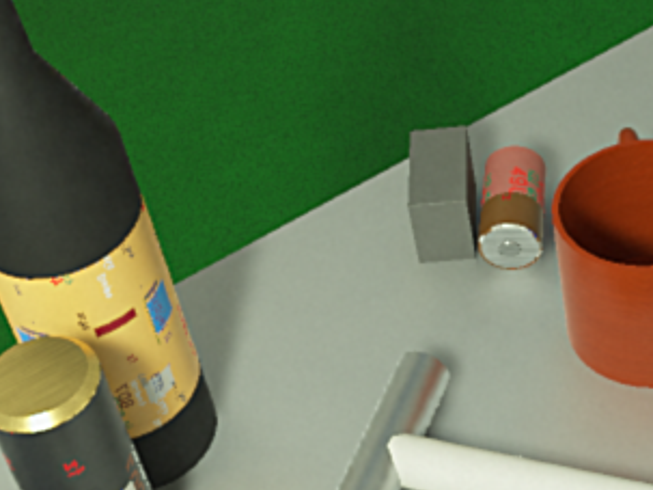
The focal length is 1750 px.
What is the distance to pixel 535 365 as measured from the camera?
867 mm

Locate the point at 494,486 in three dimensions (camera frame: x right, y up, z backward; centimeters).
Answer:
(7.6, -10.9, -79.3)

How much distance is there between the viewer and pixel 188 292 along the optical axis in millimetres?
950

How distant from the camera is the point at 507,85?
6.661 feet

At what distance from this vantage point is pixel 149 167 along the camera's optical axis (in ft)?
6.697

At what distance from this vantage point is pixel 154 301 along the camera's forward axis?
793 millimetres

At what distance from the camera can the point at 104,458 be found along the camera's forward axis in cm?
74.7

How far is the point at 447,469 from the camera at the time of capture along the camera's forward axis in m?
0.802

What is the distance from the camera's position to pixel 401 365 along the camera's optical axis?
0.850 m

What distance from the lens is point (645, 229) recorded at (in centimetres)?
88.9
